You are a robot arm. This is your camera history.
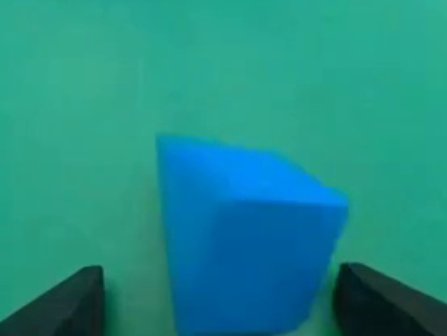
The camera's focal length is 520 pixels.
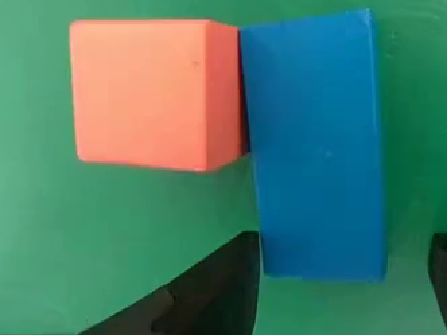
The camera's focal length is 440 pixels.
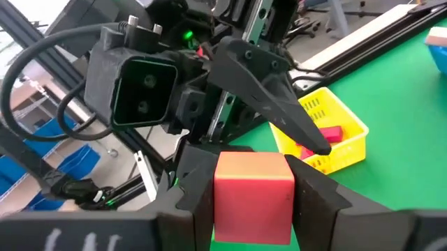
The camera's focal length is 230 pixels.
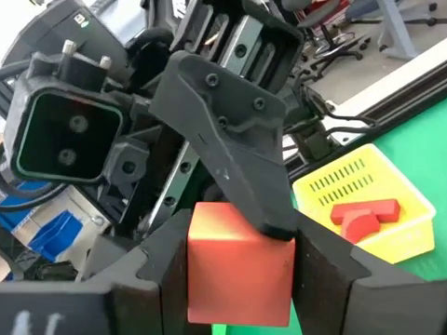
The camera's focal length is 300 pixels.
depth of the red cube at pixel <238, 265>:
9.3 centimetres
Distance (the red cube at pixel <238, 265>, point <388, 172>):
31.8 centimetres
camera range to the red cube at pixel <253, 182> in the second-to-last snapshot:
9.6 centimetres
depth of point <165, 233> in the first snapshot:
11.7 centimetres
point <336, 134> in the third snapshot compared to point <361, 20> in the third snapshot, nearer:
point <336, 134> in the third snapshot
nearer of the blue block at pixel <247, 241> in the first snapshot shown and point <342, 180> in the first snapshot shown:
the blue block at pixel <247, 241> in the first snapshot shown
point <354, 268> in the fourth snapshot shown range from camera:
6.4 centimetres
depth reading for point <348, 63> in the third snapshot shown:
46.5 centimetres
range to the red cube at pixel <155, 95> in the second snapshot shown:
8.9 centimetres
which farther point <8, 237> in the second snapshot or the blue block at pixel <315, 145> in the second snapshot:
point <8, 237> in the second snapshot
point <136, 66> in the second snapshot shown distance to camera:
8.9 centimetres
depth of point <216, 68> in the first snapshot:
13.8 centimetres
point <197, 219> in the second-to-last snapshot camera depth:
6.5 centimetres
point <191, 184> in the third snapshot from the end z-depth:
12.4 centimetres
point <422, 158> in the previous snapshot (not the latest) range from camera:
27.5 centimetres
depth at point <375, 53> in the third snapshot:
45.2 centimetres
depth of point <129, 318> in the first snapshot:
10.9 centimetres
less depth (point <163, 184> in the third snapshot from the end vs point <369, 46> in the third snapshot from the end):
point <369, 46> in the third snapshot from the end
